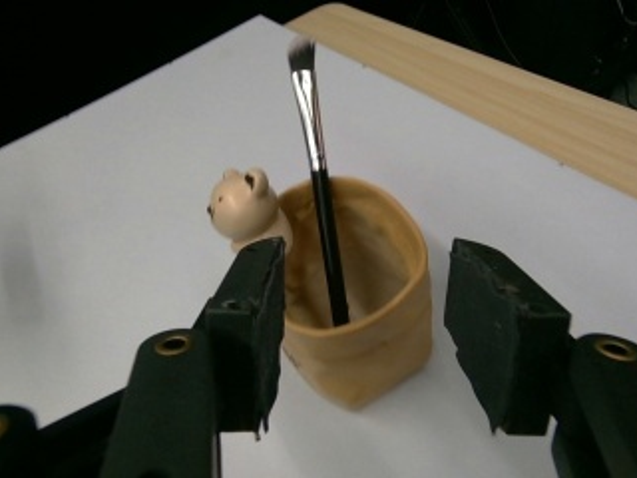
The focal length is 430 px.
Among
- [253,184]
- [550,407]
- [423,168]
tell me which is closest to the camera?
[550,407]

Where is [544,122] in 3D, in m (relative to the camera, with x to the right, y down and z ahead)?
(0.172, -0.089, 0.326)

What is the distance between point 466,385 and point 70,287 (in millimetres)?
259

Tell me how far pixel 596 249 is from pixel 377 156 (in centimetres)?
15.0

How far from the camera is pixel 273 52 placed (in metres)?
0.452

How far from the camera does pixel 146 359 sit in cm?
6.4

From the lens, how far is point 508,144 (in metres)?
0.288

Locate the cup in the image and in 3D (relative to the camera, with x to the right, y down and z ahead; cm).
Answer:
(361, 299), at (2.2, 3.1, 22.3)

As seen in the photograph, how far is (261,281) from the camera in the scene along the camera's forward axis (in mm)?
82

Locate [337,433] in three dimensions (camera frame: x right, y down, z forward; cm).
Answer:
(0.9, 8.7, 19.4)

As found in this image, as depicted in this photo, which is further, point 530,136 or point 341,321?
point 530,136

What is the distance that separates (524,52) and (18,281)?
1.357 m

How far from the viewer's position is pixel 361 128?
334 mm

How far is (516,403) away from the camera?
7.5cm

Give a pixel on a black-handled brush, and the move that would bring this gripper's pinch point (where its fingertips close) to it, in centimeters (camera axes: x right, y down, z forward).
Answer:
(319,180), offset (-1.0, -3.0, 6.1)

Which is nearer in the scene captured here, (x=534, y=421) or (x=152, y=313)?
(x=534, y=421)

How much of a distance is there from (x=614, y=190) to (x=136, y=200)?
1.078ft

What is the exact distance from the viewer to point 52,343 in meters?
0.268

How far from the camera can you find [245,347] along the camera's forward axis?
0.072 m
